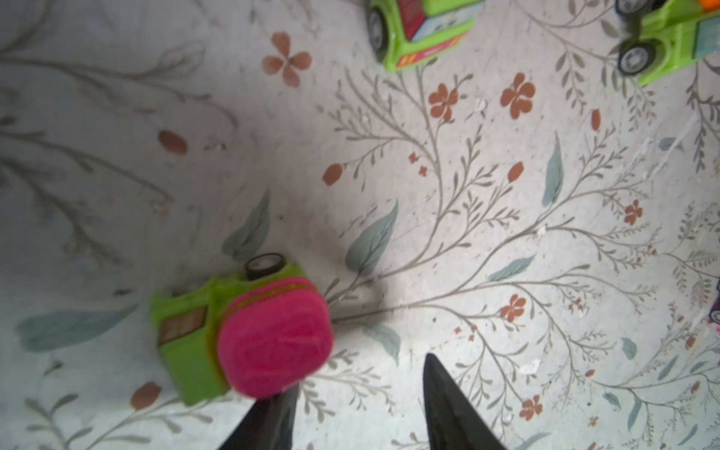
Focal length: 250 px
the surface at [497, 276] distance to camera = 12.5 cm
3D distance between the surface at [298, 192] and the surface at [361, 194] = 2.3 cm
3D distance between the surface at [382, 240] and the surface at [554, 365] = 14.2 cm
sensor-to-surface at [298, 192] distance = 9.0 cm
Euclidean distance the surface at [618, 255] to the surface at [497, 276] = 8.7 cm
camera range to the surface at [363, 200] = 9.7 cm
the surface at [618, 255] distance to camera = 14.7 cm
